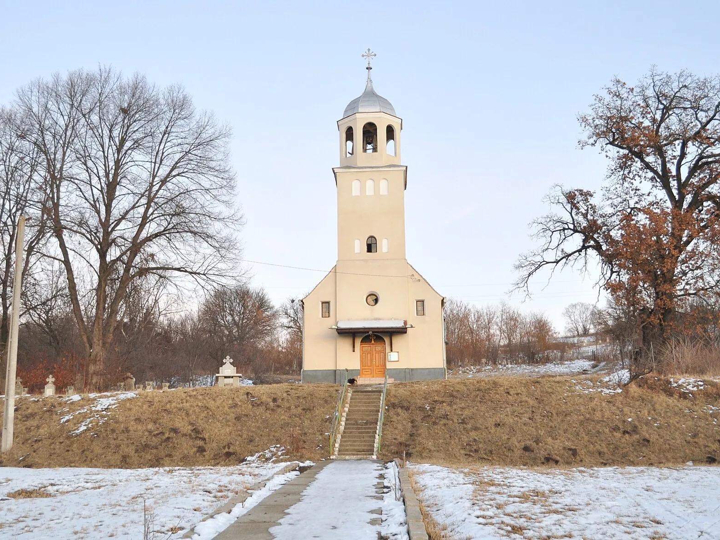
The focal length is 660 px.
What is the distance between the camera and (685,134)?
27021 millimetres

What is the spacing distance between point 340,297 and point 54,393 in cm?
1266

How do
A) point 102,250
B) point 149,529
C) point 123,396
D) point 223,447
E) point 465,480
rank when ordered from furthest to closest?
point 102,250
point 123,396
point 223,447
point 465,480
point 149,529

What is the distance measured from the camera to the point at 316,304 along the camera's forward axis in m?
30.9

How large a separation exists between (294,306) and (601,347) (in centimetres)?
3484

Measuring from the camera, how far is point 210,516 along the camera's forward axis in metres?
8.76

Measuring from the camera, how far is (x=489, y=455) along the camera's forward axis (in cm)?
1937

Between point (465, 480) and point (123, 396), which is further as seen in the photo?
point (123, 396)

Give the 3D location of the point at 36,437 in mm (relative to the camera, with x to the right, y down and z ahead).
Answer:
(-10331, 5335, 21006)

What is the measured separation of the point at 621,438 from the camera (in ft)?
65.5

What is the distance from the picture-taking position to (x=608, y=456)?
1895 cm

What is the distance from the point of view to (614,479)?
13.3 m

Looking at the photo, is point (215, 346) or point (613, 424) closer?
point (613, 424)

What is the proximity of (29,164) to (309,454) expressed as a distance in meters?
20.1

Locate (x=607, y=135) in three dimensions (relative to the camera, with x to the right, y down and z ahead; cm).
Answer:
(1053, -569, 2778)

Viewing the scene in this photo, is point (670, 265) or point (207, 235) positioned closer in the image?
point (670, 265)

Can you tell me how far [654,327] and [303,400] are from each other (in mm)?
14815

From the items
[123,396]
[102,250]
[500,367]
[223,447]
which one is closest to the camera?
[223,447]

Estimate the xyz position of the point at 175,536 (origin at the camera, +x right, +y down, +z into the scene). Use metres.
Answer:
(-2.16, 3.12, 7.69)

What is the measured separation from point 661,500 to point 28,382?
31496mm

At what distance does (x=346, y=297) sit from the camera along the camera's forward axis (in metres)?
30.6

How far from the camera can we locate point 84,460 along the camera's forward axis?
19.5 m

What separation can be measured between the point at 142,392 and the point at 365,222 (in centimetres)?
1270
